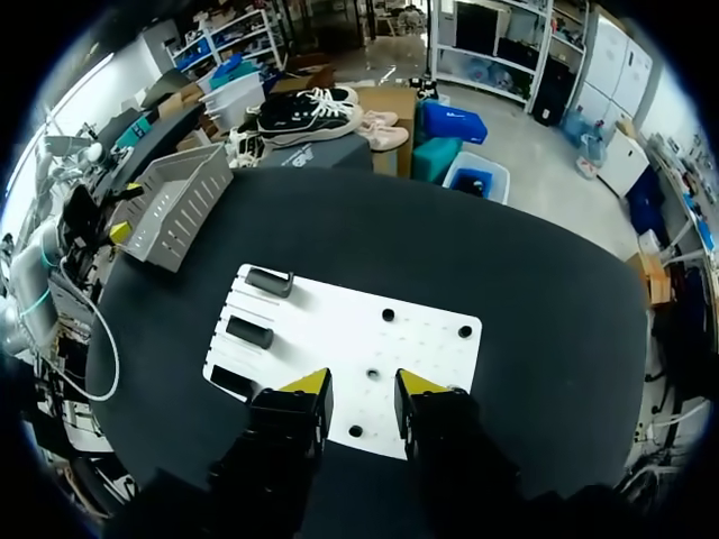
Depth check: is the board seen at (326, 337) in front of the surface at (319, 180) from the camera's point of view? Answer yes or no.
yes
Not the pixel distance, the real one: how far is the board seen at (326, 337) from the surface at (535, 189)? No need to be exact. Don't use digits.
one hundred seventy-four centimetres
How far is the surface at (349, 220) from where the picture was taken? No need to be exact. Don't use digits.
thirty centimetres
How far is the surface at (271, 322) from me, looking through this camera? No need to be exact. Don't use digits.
twenty-five centimetres
